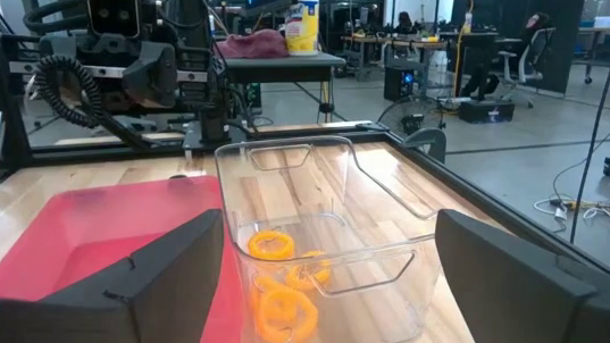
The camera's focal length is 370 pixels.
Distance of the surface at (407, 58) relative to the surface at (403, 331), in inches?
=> Around 198.9 in.
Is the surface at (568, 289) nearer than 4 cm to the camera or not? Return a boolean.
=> False
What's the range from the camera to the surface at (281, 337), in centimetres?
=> The surface at (281, 337) sits about 28.1 cm away.
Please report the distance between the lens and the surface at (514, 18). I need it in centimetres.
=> About 470.5 cm from the camera.
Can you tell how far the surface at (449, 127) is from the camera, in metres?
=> That's 3.960 m.
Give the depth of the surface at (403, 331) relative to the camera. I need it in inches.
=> 12.0 in.
